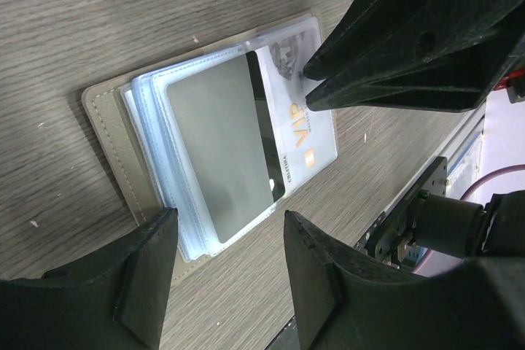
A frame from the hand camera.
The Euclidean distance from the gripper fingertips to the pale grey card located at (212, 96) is 56 mm.
